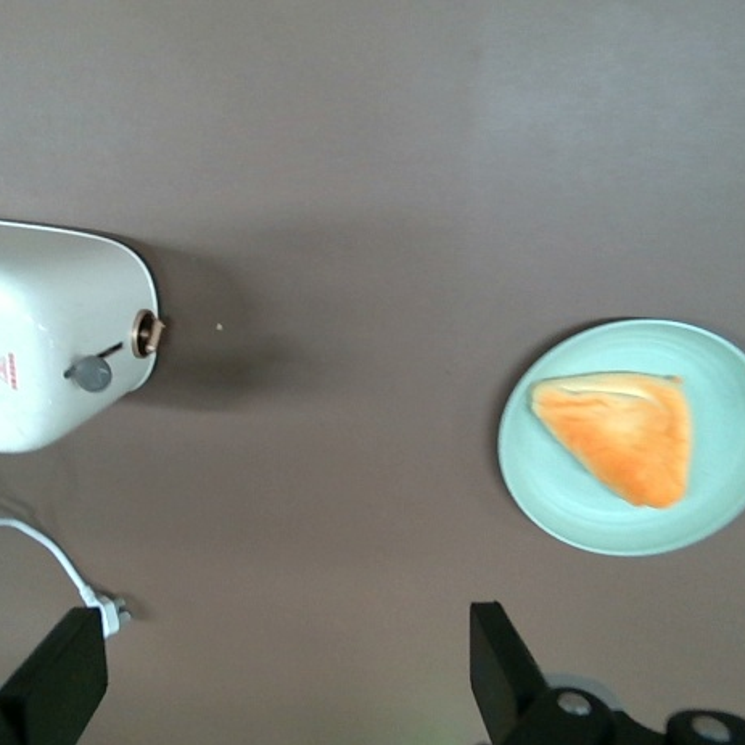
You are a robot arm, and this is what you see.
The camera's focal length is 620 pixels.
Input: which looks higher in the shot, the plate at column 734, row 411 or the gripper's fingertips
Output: The plate at column 734, row 411.
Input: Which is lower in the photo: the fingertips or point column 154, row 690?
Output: Point column 154, row 690.
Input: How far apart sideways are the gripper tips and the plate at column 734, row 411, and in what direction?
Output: Right: 31.3 centimeters.
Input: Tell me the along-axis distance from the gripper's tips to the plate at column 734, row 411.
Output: About 31.5 centimeters.
